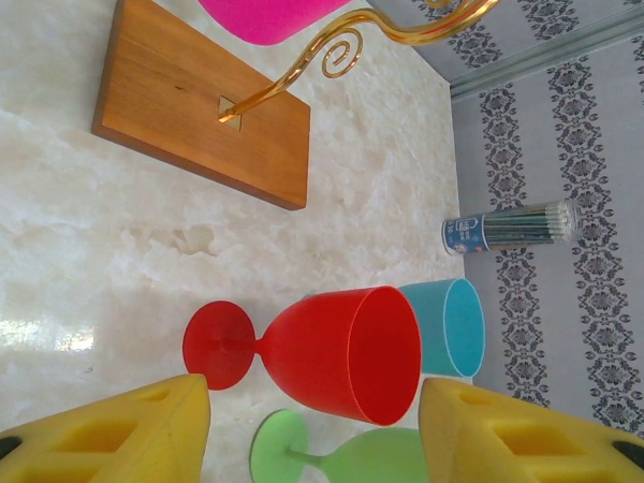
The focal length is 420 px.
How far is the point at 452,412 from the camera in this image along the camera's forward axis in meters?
0.075

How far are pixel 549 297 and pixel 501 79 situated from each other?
454 millimetres

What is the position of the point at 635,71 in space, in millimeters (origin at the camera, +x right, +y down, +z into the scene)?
(543, -294, 737)

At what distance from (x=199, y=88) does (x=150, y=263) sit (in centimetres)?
15.3

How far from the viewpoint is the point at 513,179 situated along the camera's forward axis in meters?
0.843

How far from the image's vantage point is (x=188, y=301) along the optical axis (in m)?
0.342

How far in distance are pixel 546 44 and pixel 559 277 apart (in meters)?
0.443

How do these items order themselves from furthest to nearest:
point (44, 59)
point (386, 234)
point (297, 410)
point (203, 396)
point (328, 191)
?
point (386, 234)
point (328, 191)
point (297, 410)
point (44, 59)
point (203, 396)

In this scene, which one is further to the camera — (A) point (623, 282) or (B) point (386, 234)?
(A) point (623, 282)

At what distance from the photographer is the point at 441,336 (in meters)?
0.319

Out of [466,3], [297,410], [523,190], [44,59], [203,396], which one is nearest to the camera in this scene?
[203,396]

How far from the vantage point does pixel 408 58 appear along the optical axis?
74.4 centimetres

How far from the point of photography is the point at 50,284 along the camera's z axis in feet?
0.873

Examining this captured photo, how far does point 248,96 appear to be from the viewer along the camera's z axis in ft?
1.308

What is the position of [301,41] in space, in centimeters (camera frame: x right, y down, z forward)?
(-2.6, -24.3, 51.0)

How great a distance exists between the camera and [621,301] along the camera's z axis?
0.699m

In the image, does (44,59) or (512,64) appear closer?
(44,59)

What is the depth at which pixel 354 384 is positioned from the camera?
28.6 cm

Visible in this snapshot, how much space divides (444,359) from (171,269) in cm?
22.4

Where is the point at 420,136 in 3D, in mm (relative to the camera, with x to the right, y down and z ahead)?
(169, -181, 733)

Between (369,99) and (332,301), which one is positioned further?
(369,99)

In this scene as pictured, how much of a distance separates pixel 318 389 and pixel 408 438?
0.106 metres
